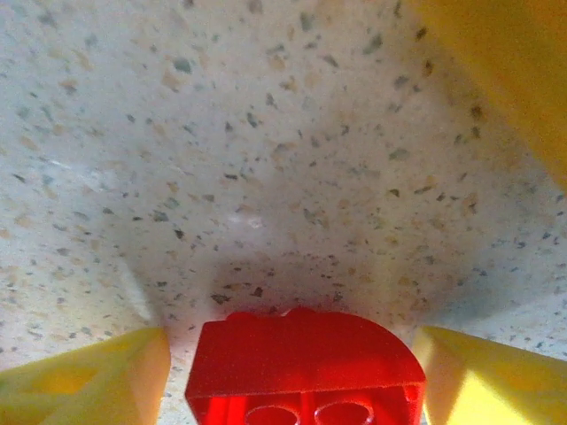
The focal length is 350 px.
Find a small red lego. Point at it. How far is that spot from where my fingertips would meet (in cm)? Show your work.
Where the fingertips would meet: pixel (289, 344), depth: about 9.3 cm
Small red lego: pixel (304, 367), depth: about 7.0 cm
Forward = object depth - fingertip depth = 7.0 - 9.3 = -2.3 cm
Right of the fingertips: about 0.3 cm
Down from the fingertips: about -0.4 cm
Distance = sqrt(forward^2 + right^2 + down^2) = sqrt((-2.3)^2 + 0.3^2 + (-0.4)^2) = 2.4 cm
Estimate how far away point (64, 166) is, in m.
0.07
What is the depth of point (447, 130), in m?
0.06
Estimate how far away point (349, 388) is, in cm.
6.6
